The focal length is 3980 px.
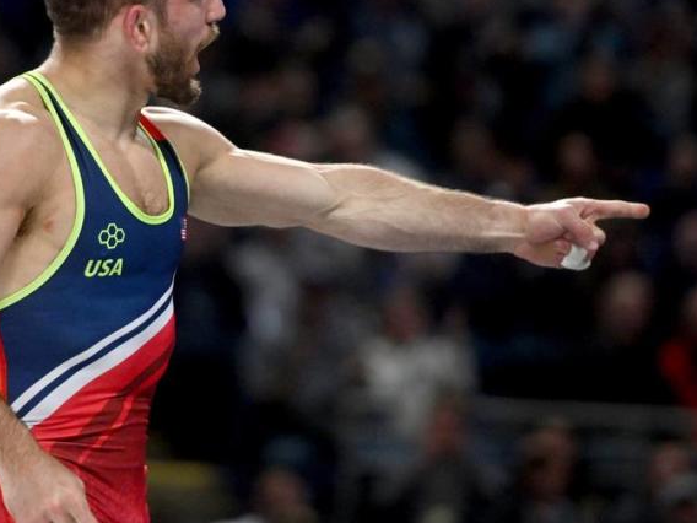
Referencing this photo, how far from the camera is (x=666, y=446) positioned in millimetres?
22146

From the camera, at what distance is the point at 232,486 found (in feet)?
76.4

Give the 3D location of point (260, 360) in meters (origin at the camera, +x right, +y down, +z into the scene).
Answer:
(-0.52, 0.59, 23.74)

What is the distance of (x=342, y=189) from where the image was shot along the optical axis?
1169 centimetres

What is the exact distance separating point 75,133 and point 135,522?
1.10 metres

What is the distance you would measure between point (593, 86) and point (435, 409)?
7.07 metres

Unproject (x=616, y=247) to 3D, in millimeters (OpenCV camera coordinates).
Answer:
(1738, -92, 25827)

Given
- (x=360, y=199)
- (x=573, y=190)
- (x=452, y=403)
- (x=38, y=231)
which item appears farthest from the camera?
(x=573, y=190)

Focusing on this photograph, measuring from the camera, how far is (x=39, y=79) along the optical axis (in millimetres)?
10140

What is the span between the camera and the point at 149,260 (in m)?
10.2

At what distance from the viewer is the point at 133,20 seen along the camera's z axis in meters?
10.1

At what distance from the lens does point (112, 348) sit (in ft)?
33.0

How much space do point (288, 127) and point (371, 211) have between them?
14331 mm

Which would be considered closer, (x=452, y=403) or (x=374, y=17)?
(x=452, y=403)

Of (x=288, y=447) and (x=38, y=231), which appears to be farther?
(x=288, y=447)

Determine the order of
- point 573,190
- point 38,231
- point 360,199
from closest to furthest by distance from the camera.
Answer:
1. point 38,231
2. point 360,199
3. point 573,190

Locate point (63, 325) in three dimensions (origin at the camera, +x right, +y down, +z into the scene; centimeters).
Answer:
(-71, 16, 986)

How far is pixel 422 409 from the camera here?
77.2ft

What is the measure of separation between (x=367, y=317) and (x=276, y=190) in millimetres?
13342

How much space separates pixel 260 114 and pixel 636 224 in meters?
2.61

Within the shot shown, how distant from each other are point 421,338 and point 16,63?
148 inches

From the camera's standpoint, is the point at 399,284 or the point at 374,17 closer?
the point at 399,284

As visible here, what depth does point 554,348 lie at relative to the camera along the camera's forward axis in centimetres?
2486
